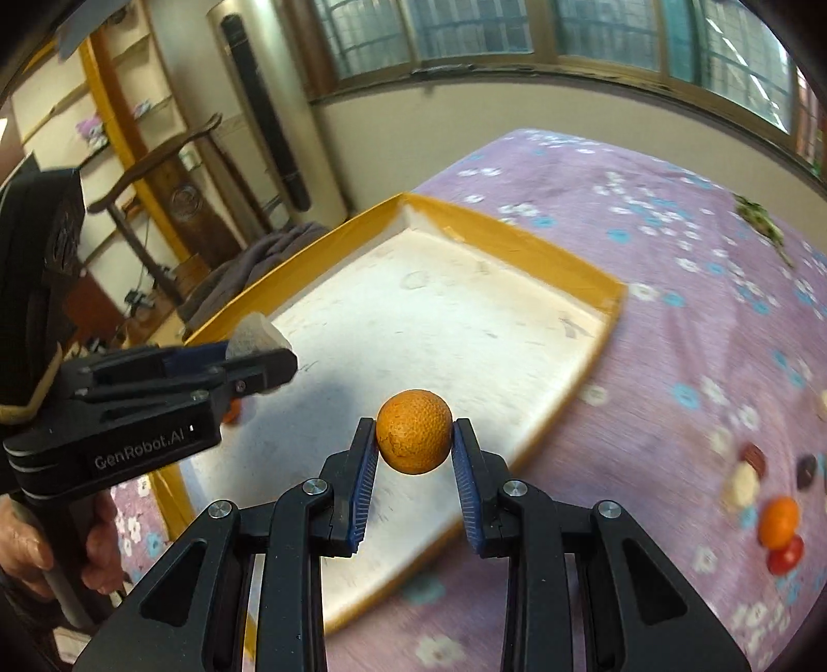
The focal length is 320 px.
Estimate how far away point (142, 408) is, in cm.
7.1
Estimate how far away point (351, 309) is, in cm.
25.8
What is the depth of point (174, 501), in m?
0.15
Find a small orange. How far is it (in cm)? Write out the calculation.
Pixel: (414, 421)
Opposite edges: (376, 432), (451, 432)
Size in pixels = 451 - 376 = 75 px
Physical size ≈ 2.7 cm
Depth = focal length · physical size / size in pixels = 320 · 2.7 / 75 = 11.5 cm
